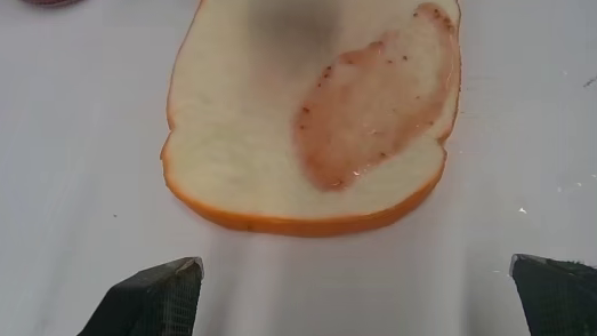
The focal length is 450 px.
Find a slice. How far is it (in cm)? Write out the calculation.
Location: (312, 109)
Opposite edges: (170, 89), (457, 97)
Size in pixels = √((457 − 170)² + (97 − 89)²) = 287 px
Actual size ≈ 10.2 cm
Depth = focal length × actual size ÷ size in pixels = 450 × 10.2 ÷ 287 = 16.0 cm
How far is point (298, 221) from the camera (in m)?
0.14
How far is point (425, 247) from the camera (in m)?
0.14
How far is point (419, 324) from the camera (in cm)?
13.5
